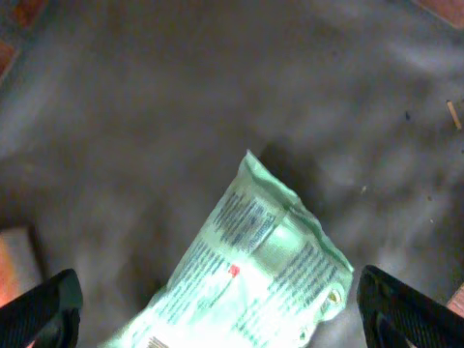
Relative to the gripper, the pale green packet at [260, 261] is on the right.
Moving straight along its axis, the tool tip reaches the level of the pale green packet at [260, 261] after 32 mm.
